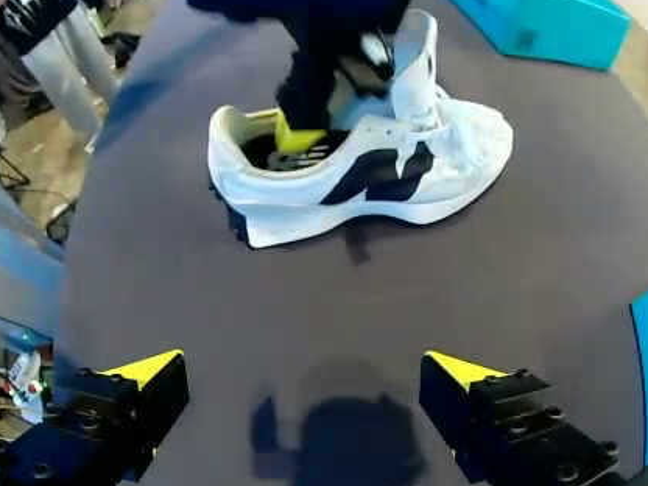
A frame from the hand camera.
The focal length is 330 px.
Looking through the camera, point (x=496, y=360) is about 24.0 centimeters away.
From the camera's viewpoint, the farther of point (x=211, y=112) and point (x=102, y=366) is point (x=211, y=112).
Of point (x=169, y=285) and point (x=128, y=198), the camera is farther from point (x=128, y=198).
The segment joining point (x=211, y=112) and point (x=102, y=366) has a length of 32.9 centimeters.
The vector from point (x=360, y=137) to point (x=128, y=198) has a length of 28.3 centimeters.
